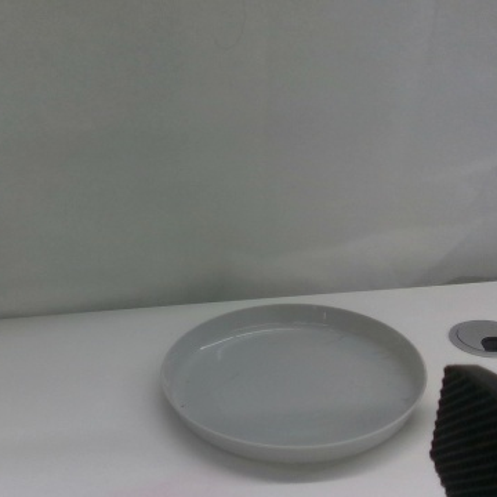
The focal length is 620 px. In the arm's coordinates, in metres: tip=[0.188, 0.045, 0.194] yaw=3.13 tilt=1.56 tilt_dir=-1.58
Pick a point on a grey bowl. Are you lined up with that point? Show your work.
Grey bowl: pixel (291, 380)
Where the gripper would land if lowered vertically: below the picture
Offset right in the picture ≈ 0.080 m
Offset up in the picture ≈ 0.299 m
Picture right, in the arm's axes = (cos(yaw), sin(yaw)) = (cos(3.13), sin(3.13)) = (-1.000, 0.012)
Picture up, in the arm's axes = (-sin(yaw), cos(yaw)) = (-0.012, -1.000)
Move = offset right * picture right + offset up * picture up = 0.080 * (-1.000, 0.012) + 0.299 * (-0.012, -1.000) = (-0.084, -0.298) m
Goal = tip + move = (0.188, 0.045) + (-0.084, -0.298) = (0.104, -0.253) m
Distance to move = sqrt((-0.084)^2 + (-0.298)^2) = 0.310 m
Lined up (within 0.02 m)? 0.310 >= 0.02, so no
